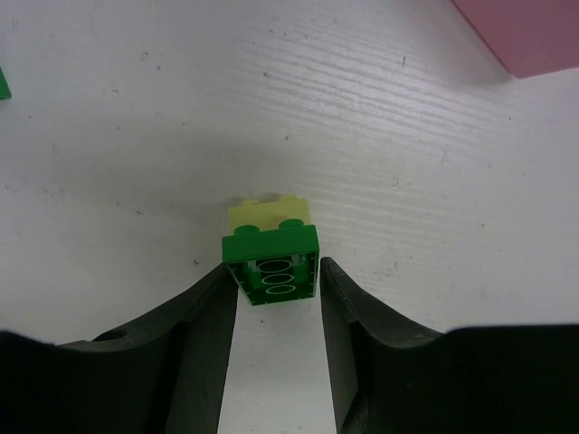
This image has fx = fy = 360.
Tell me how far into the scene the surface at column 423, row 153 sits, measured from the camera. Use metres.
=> The surface at column 423, row 153 lies at roughly 0.164 metres from the camera.
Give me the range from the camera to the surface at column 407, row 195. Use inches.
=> The range from the camera to the surface at column 407, row 195 is 6.6 inches.
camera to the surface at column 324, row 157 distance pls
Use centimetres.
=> Looking through the camera, the surface at column 324, row 157 is about 16.3 centimetres away.
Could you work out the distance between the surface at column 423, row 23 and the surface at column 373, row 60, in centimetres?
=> Measured point to point, the surface at column 423, row 23 and the surface at column 373, row 60 are 2.6 centimetres apart.
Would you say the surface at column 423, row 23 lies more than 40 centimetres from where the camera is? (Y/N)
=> N.
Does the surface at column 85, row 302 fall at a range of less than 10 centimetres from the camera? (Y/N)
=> N.
